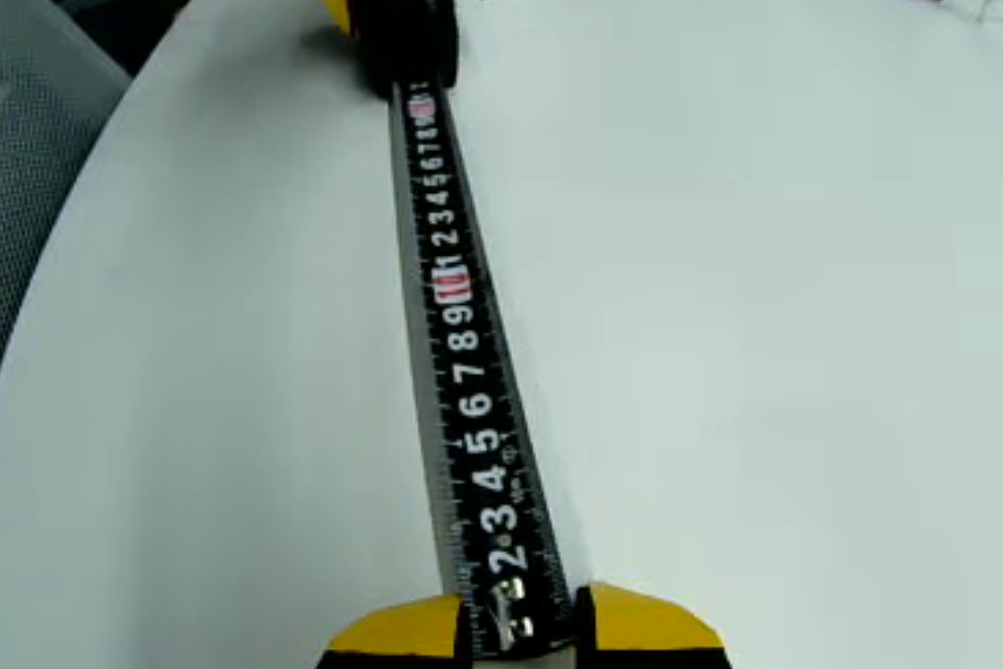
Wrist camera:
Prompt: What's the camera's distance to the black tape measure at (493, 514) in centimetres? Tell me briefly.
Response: Close to 13.0cm.

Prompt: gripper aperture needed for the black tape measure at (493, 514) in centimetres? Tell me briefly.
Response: Somewhere near 2.6cm.

